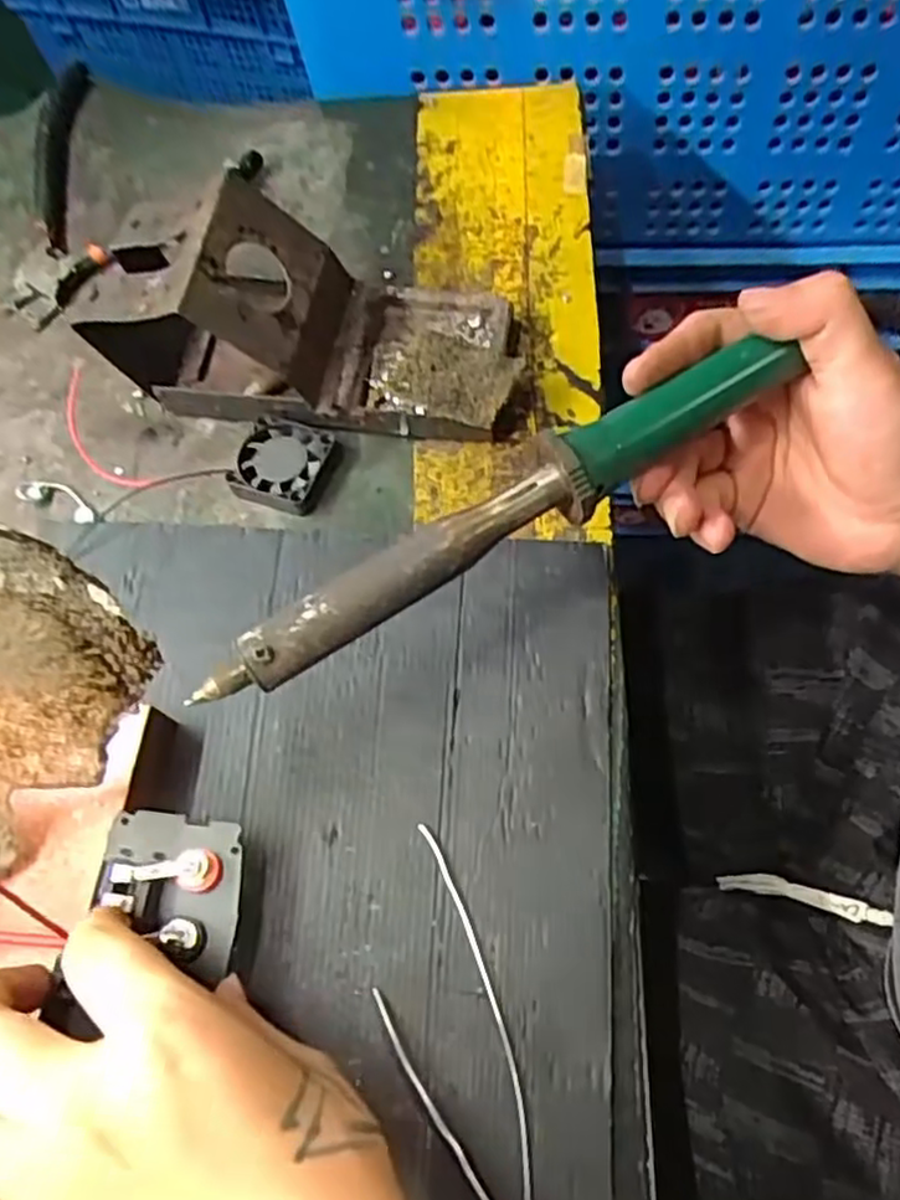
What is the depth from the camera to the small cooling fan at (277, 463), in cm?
38.1
